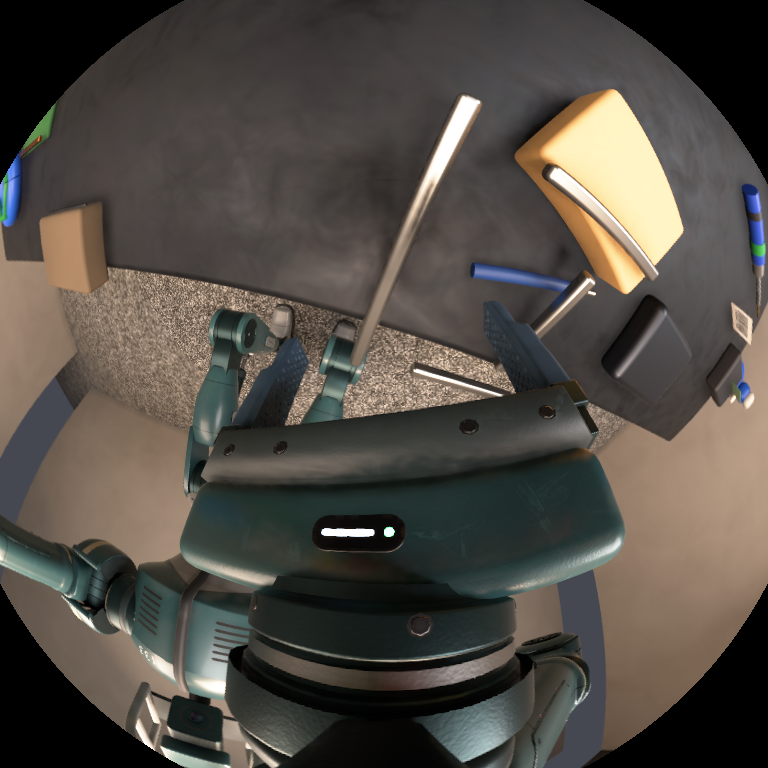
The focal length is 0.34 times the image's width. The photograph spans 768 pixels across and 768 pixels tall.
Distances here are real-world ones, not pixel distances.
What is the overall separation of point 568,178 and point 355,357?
0.277 meters

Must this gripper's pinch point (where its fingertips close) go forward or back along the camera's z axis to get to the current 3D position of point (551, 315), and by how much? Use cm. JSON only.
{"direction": "forward", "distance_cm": 6.2}

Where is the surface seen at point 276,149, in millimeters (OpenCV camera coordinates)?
(-96, -210, 152)

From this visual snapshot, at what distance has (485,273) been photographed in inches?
8.63

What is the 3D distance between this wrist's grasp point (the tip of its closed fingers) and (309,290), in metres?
0.147

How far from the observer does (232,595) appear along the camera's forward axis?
0.241m

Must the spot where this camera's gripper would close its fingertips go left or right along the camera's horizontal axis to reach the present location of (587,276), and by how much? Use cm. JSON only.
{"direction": "right", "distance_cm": 17.6}

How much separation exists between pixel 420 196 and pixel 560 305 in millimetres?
161

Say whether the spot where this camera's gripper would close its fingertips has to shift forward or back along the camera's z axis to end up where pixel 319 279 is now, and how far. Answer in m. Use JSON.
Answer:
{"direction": "forward", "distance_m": 0.095}

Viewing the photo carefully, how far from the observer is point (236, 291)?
2.961ft

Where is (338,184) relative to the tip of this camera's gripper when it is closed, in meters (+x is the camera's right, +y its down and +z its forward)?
(-0.044, -0.146, 0.031)

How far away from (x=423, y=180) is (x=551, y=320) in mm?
175

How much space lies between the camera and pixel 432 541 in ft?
0.133

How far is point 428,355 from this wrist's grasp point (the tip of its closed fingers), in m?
0.977

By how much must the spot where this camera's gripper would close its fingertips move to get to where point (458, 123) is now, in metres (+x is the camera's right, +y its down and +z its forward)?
(0.041, -0.125, -0.055)

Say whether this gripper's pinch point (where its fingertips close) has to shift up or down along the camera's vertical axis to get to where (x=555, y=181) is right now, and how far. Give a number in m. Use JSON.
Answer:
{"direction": "up", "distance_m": 0.106}

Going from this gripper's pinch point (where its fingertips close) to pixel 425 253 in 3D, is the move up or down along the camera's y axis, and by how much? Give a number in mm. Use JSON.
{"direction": "up", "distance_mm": 94}

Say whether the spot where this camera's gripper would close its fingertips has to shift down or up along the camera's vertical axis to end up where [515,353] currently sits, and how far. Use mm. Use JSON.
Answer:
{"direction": "down", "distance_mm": 18}

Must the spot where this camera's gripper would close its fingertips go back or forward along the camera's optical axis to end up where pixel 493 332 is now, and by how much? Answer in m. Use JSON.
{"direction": "back", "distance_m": 0.026}

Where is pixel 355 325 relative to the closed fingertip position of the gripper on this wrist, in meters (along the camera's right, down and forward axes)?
(-0.116, -0.200, 0.855)
